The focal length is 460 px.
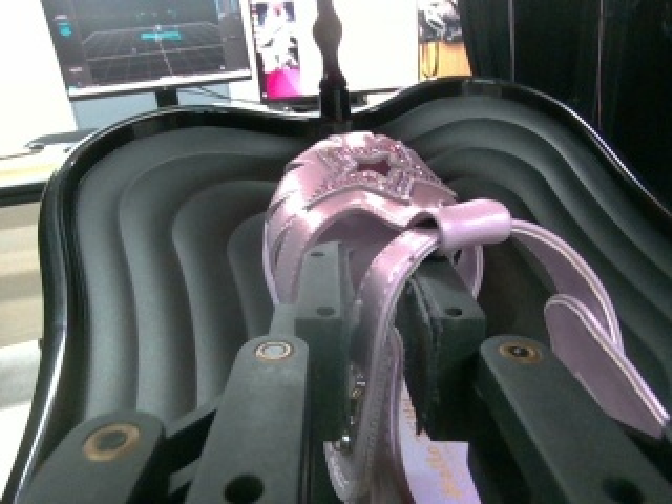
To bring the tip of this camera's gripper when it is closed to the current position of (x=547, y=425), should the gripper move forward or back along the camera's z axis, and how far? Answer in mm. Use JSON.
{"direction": "back", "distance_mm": 56}

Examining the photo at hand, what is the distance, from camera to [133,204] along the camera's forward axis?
0.667 ft

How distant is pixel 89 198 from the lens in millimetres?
205

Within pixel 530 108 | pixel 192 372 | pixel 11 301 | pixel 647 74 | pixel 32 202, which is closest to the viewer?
pixel 192 372

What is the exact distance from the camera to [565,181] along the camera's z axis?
0.235 meters

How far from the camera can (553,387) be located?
0.209 ft

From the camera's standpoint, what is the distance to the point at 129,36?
137.7 cm

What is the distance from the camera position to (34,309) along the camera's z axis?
1098mm

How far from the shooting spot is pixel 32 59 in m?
1.447

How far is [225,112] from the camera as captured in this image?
0.777 ft

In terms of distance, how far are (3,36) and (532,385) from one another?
186.1 cm

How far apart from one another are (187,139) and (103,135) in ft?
0.132

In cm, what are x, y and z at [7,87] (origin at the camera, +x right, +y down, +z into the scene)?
(-108.2, -54.3, 146.9)

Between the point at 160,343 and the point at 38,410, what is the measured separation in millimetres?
39

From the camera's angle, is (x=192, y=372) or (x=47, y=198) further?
(x=47, y=198)

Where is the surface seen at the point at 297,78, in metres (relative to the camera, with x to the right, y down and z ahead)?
(-0.126, -0.560, 1.470)

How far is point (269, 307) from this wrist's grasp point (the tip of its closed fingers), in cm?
6.5

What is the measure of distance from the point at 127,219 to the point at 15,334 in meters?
1.188

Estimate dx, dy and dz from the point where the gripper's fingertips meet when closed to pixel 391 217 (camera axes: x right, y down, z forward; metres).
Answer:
(0.007, -0.017, 0.010)

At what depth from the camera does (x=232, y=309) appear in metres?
0.168

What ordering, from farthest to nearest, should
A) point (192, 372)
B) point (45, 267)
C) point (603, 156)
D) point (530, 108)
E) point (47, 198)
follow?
point (530, 108) → point (603, 156) → point (47, 198) → point (45, 267) → point (192, 372)

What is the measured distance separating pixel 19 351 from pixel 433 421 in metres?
1.999

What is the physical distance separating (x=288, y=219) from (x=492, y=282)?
0.093 metres

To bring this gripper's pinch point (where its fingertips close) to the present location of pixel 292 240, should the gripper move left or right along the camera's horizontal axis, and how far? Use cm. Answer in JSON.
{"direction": "left", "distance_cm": 2.1}

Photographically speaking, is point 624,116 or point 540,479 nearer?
point 540,479

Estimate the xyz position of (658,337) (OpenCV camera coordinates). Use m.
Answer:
(0.123, 0.032, 0.174)

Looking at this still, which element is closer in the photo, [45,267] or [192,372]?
[192,372]
